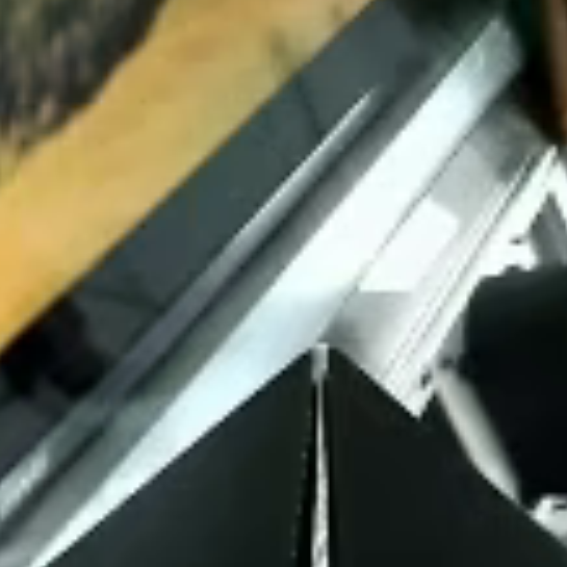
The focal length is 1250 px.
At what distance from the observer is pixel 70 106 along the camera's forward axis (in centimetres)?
53.9

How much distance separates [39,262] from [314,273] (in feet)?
0.569

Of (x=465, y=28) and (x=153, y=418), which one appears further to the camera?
(x=465, y=28)

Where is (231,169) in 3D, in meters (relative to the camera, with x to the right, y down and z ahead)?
(-0.026, -0.057, 0.621)

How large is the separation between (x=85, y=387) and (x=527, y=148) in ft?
1.463

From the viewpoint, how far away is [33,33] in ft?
1.727

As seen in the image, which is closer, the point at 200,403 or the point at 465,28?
the point at 200,403

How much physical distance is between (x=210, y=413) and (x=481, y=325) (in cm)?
20.6

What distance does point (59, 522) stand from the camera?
19.36 inches

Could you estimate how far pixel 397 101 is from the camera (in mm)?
743

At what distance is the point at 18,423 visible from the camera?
49.8 centimetres

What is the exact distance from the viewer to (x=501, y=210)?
2.639ft

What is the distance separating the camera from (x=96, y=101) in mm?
552

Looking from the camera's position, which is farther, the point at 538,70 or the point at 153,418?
the point at 538,70

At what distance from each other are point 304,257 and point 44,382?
0.572 feet

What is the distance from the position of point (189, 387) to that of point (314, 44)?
0.763 feet

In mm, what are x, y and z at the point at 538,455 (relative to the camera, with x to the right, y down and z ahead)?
(146, 99, 721)

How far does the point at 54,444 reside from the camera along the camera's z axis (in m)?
0.509

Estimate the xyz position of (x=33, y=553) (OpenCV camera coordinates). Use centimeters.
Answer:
(-9.4, 10.2, 48.0)

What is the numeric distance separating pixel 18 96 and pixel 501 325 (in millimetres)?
314

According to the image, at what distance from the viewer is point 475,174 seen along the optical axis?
80.1 cm
